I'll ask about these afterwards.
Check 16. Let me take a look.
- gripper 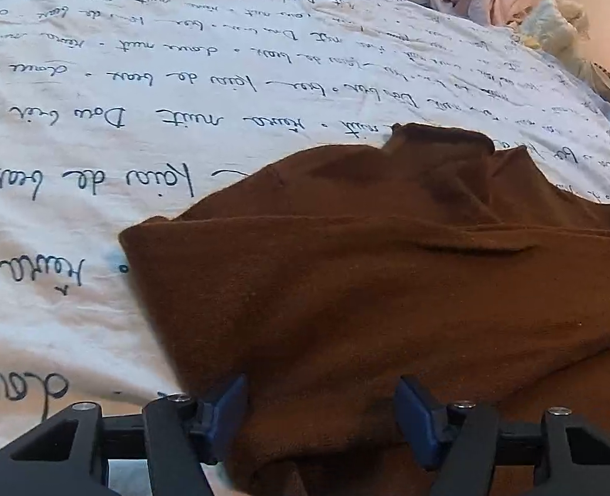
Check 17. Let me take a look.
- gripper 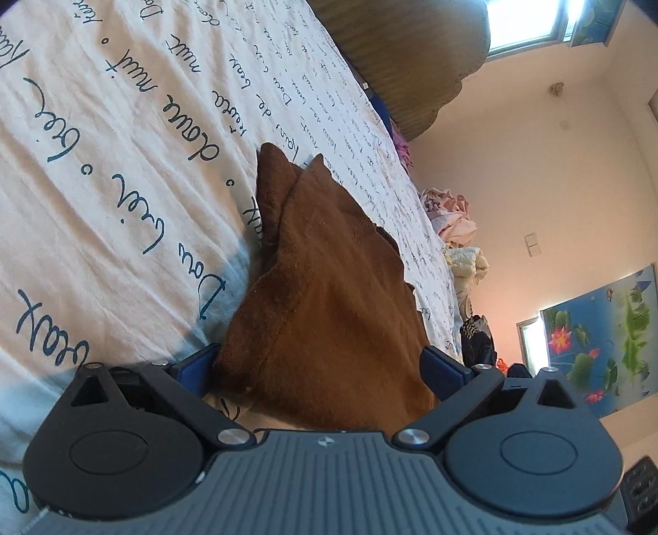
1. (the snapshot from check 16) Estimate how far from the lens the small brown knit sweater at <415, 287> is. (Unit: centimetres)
20.3cm
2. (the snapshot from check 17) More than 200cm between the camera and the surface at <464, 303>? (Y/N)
N
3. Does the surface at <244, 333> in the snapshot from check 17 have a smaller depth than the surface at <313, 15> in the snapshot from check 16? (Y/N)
Y
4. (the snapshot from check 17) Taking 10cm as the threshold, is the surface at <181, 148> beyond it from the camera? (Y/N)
Y
